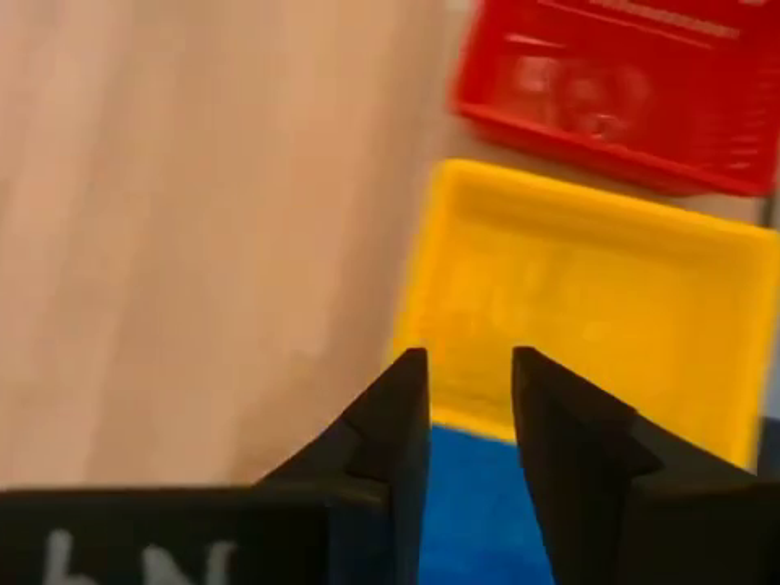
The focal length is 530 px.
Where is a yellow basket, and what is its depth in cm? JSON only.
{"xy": [619, 281], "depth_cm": 28.4}
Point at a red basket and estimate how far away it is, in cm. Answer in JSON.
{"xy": [637, 88], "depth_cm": 30.2}
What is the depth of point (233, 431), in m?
0.342
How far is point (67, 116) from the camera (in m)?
0.367
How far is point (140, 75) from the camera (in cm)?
36.8
